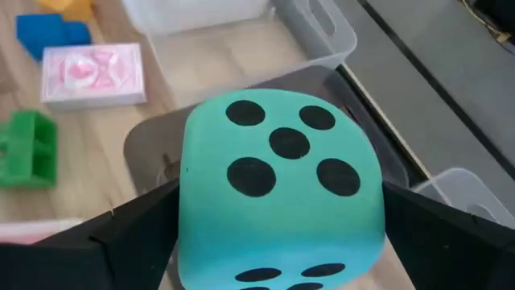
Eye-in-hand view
the pink-white card at (92,73) side relative to gripper (left/right) ... Left
measured fingertip distance to the teal die at (282,216) ... 3 cm
the pink-white card at (92,73) forward offset from the gripper tips along the approach axis ... 18 cm
